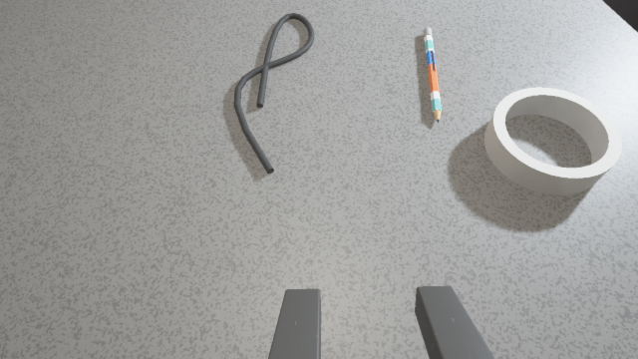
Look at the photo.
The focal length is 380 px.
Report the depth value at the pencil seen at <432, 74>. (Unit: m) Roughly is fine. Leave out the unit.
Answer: 0.36
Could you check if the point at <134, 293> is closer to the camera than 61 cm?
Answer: yes
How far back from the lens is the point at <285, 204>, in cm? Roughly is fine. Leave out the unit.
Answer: 30
